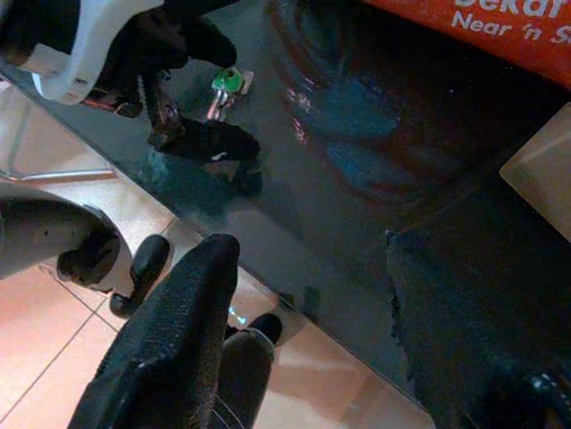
### Depth to point x=277, y=251, please. Round it.
9 in

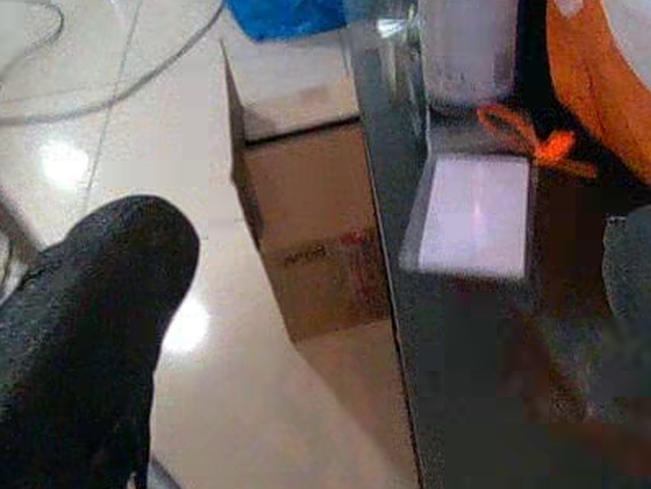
### Depth to point x=351, y=268, please. Round it.
34 in

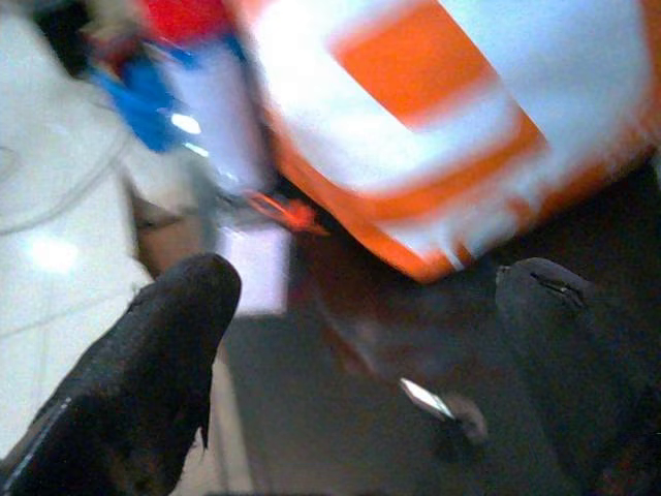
### Depth to point x=436, y=163, please. Round it.
9 in

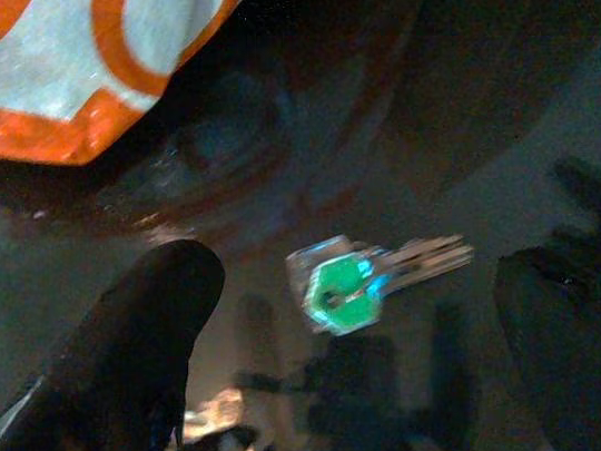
### Depth to point x=249, y=398, please. Round it.
6 in

